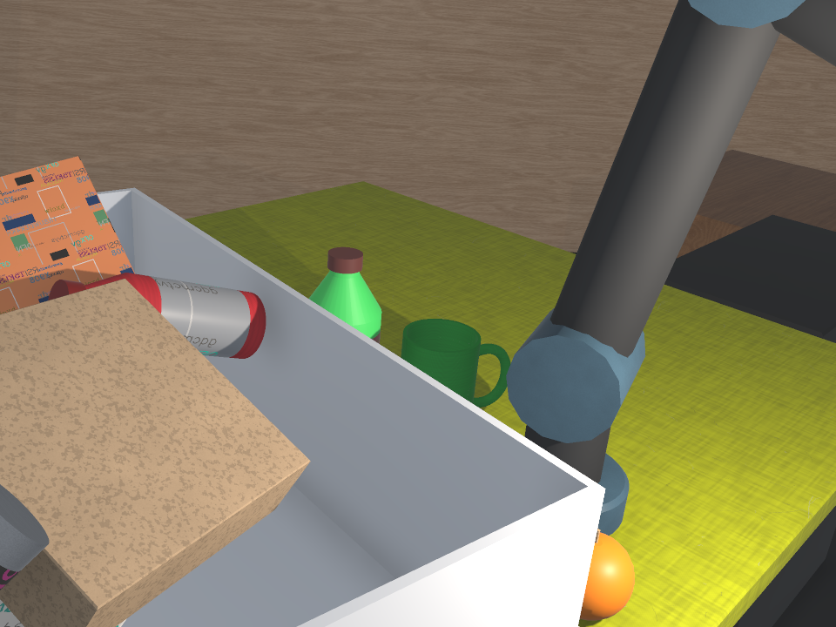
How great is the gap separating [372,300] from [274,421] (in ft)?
0.433

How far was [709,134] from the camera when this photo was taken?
0.582m

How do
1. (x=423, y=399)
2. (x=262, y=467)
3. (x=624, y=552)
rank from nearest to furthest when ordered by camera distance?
(x=262, y=467), (x=423, y=399), (x=624, y=552)

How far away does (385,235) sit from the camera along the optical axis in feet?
4.398

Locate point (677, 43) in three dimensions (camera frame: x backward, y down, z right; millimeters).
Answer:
(-571, -170, 163)

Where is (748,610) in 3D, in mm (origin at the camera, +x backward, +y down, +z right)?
(-1559, 512, 569)

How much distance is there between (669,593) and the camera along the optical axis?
26.27 inches

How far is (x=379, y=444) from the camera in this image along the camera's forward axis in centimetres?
63.4

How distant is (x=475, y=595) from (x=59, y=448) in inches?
8.52

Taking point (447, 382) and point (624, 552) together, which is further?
point (447, 382)

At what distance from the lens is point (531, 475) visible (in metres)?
0.517

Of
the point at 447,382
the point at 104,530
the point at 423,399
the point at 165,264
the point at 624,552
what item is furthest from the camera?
the point at 165,264

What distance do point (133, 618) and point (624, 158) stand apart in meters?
0.448

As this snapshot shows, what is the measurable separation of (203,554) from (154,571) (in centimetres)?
6.1

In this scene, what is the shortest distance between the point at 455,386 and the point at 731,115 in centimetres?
33.7

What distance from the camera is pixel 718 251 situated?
1621mm

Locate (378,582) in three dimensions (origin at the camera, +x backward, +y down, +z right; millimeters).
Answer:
(-648, 192, -28)

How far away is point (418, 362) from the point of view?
79.6 cm

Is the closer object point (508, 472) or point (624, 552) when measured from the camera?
point (508, 472)

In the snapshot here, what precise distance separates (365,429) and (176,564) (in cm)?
21.2

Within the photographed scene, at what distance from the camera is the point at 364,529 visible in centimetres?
67.3

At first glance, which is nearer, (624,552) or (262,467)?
(262,467)

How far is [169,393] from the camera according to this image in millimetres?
517
